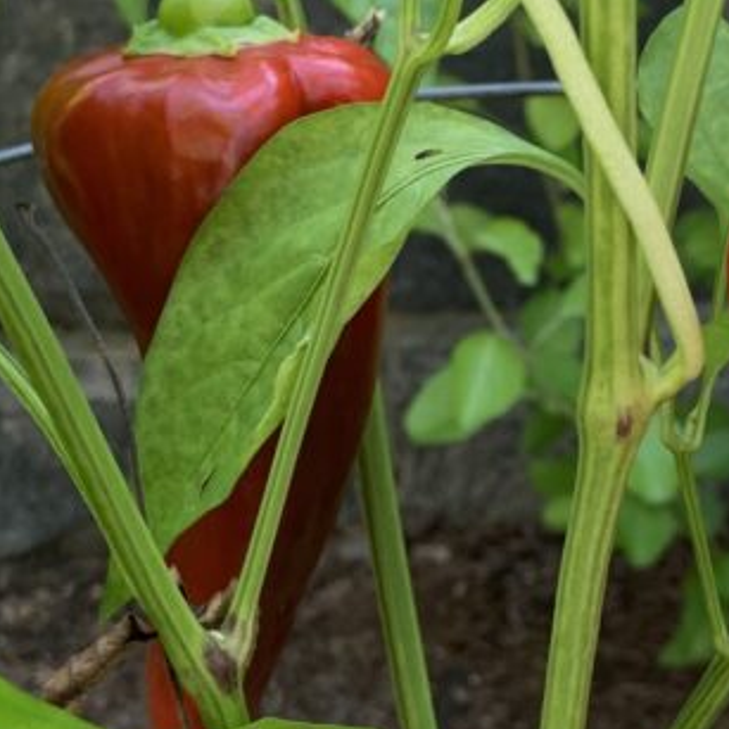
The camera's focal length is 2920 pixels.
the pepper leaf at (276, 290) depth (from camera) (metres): 0.423
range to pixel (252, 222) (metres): 0.430
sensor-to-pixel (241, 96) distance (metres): 0.459
